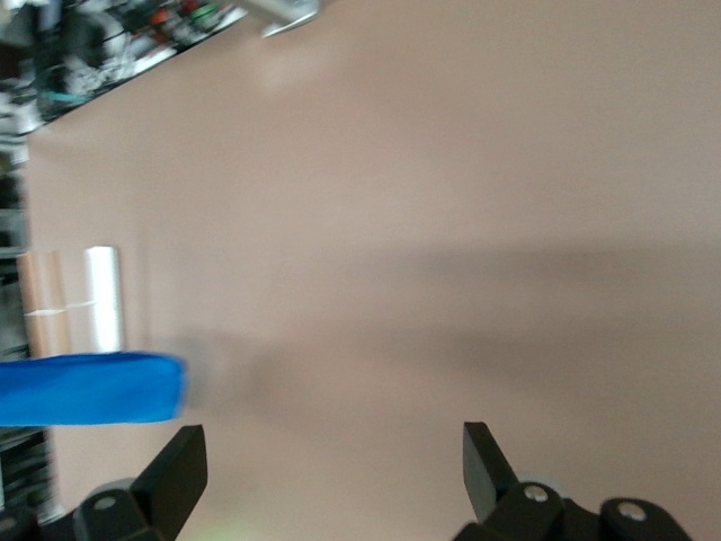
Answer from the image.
what is distance of the surface at x=295, y=78 to the camera
In centimeters, please. Just the number.
54.4
Guess how far the surface at x=311, y=399 is from the lens. In centimeters, please. Just the number.
57.3
What depth would a depth sensor at the camera report for the surface at x=222, y=143, in centimeters? Just the number.
65.3
If you stretched a string from the surface at x=425, y=149 straight to the surface at x=444, y=114, how long would it be, in centimeters? Just the number.
3.8
Would you say the surface at x=444, y=114 sits under 20 cm away from the camera? True or false?
false
Work out whether the surface at x=229, y=523 or the surface at x=425, y=149 is the more distant one.
surface at x=229, y=523
Estimate depth: the surface at x=220, y=148. In centimeters, please. Just the number.
65.6
Estimate the real-world distance between the surface at x=222, y=143 and the surface at x=229, y=523. In centimeters, please. Just the number.
61.6
